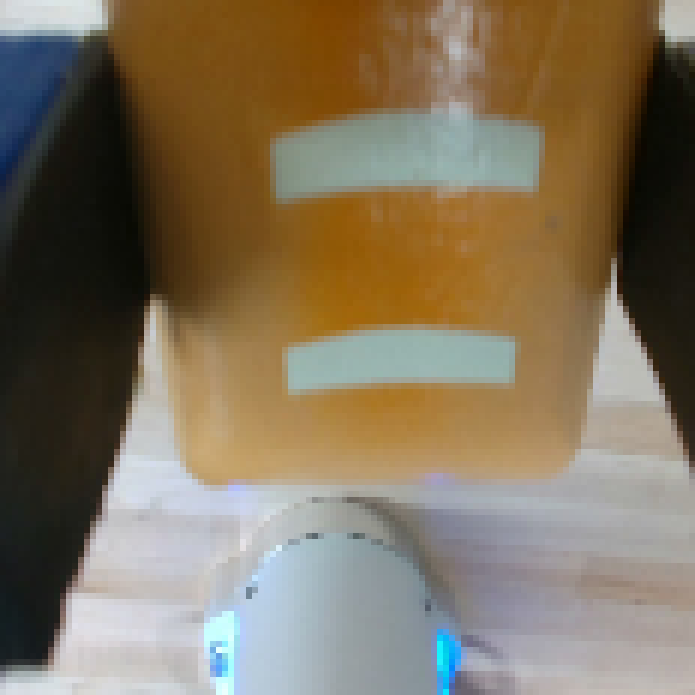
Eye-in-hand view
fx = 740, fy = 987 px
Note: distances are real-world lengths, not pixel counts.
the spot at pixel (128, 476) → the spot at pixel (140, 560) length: 6.1 cm
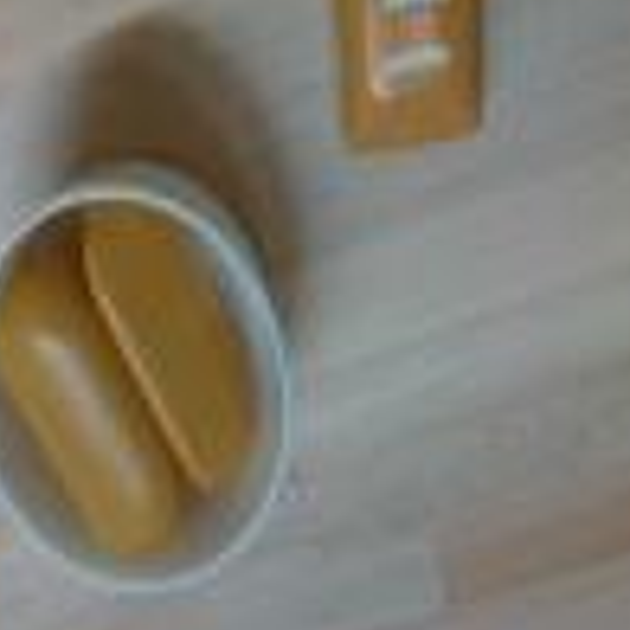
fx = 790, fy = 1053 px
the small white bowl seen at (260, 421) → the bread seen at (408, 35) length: 11.7 cm
